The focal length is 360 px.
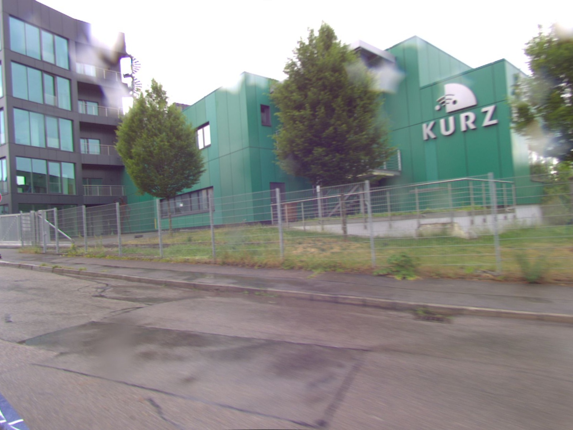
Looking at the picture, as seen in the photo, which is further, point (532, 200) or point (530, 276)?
point (532, 200)

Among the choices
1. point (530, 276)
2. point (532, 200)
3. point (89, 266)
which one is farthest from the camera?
point (532, 200)

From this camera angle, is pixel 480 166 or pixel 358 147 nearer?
pixel 358 147

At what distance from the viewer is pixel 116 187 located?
37520 mm

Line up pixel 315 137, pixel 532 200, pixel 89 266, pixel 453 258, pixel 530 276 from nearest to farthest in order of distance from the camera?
pixel 530 276, pixel 453 258, pixel 315 137, pixel 89 266, pixel 532 200

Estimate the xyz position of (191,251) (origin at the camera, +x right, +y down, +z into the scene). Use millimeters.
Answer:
(-3615, 1334, 13381)

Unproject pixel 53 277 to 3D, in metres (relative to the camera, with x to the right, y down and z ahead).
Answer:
(-7.03, 1.84, 10.45)

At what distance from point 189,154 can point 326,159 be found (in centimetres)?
938

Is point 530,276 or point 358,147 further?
point 358,147

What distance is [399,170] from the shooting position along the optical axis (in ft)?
57.7

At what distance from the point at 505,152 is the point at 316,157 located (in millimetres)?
8449

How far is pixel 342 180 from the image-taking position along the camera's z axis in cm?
1146

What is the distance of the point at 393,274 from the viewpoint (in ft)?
26.8

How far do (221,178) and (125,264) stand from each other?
10.1m

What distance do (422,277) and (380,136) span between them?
5.26m

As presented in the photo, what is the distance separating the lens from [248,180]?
63.2 feet

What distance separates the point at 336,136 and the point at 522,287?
617 cm

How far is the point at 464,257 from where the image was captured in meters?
9.04

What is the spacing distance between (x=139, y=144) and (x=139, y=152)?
40 cm

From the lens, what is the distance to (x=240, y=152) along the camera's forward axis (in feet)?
64.5

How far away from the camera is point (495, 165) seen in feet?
48.5

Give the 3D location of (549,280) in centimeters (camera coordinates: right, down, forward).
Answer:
(502, 122, 710)

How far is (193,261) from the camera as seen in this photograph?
11402 mm
